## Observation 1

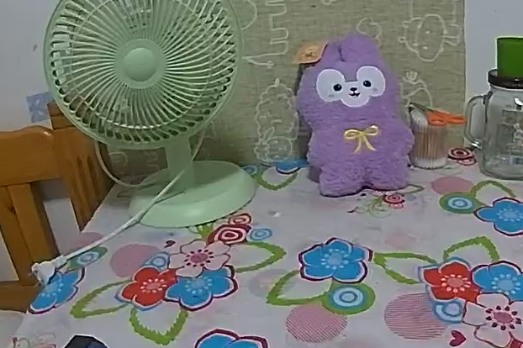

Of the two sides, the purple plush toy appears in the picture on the right.
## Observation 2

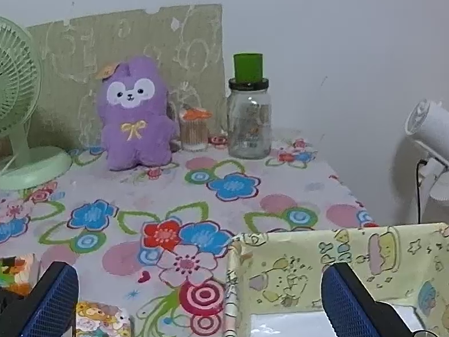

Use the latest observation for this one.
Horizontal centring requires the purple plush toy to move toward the right.
